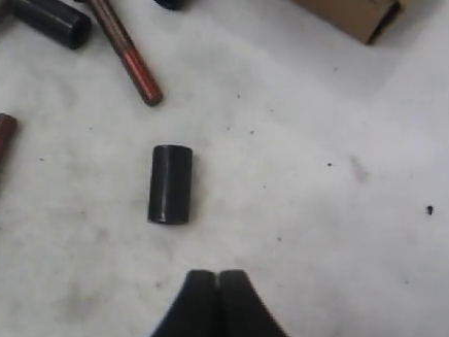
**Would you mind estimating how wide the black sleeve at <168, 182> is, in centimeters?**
1.7

